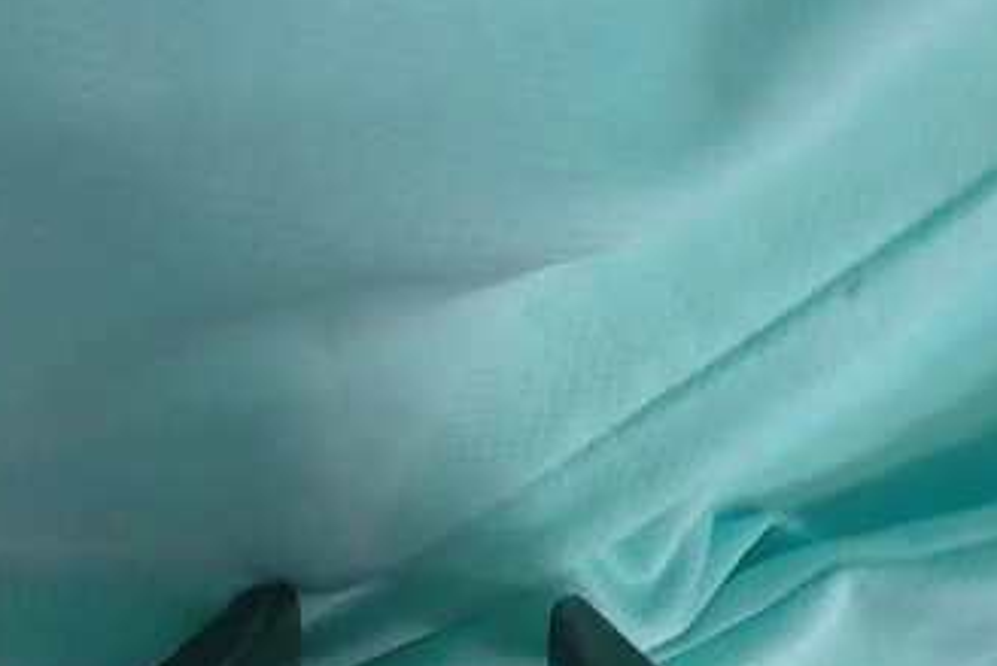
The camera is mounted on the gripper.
Query: How far must the jaws travel forward to reach the level of the cloth near x=794, y=196? Answer in inches. Return JSON.
Result: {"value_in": 1.2}
Query: Figure out whether the cloth near x=794, y=196 lies left or right of the hand. Return JSON.
Result: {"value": "right"}
